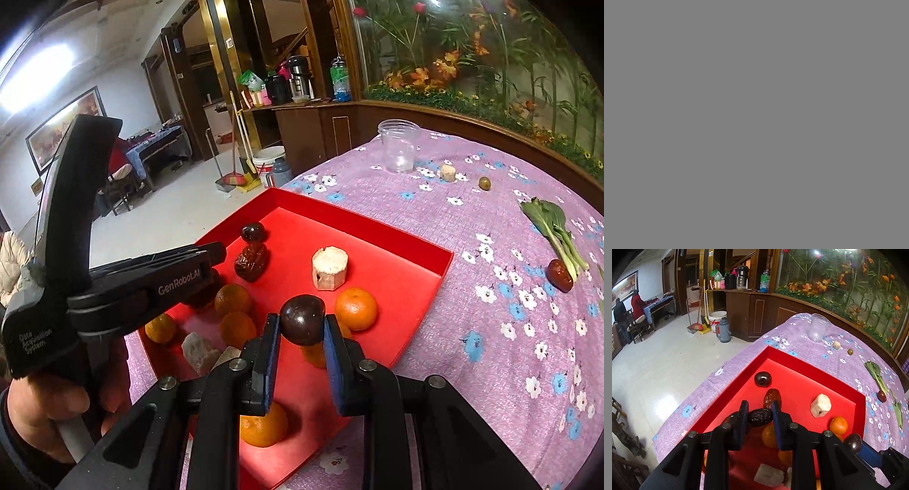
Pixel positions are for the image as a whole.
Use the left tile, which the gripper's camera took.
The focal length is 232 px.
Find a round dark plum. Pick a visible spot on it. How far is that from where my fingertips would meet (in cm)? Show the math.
Where the fingertips would meet: at (300, 323), depth ≈ 12.9 cm
Round dark plum: at (303, 320), depth ≈ 11.3 cm
Forward = object depth − fingertip depth = 11.3 − 12.9 = -1.6 cm
Right of the fingertips ≈ 0.1 cm
Down from the fingertips ≈ -0.7 cm
Total distance = √(forward² + right² + down²) = √((-1.6)² + 0.1² + (-0.7)²) = 1.7 cm
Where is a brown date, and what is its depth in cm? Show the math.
Position in the image: (252, 260)
Opposite edges: (241, 252), (265, 269)
Span in the image = √((265 − 241)² + (269 − 252)²) = 29 px
Actual span ≈ 3.0 cm
Distance = focal length × actual span / span in the image = 232 × 3.0 / 29 = 24.0 cm
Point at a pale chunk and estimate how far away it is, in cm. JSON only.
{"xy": [448, 173], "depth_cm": 31.6}
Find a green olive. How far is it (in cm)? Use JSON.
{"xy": [484, 183], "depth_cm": 28.9}
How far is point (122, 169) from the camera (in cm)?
233.1
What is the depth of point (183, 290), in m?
0.10
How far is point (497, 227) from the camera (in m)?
0.23
